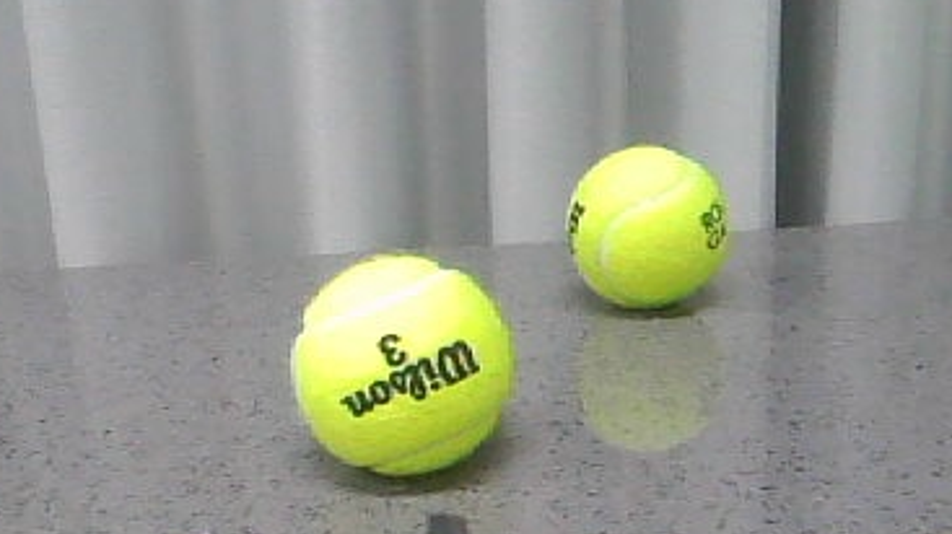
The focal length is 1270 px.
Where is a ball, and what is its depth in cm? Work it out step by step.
Position in the image: (403, 353)
Endpoints: (301, 331), (507, 400)
Size in the image = √((507 − 301)² + (400 − 331)²) = 217 px
Real size ≈ 6.5 cm
Depth = focal length × real size / size in the image = 1270 × 6.5 / 217 = 38.0 cm
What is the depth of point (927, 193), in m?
0.67
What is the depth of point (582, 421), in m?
0.43
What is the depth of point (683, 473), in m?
0.39
